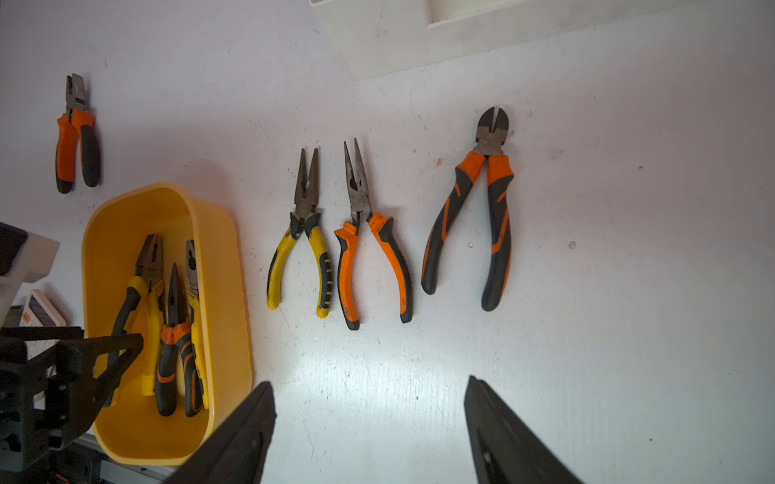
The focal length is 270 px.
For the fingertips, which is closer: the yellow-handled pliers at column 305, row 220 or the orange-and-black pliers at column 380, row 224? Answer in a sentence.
Of the yellow-handled pliers at column 305, row 220 and the orange-and-black pliers at column 380, row 224, the manipulator's fingertips sit nearer to the orange-and-black pliers.
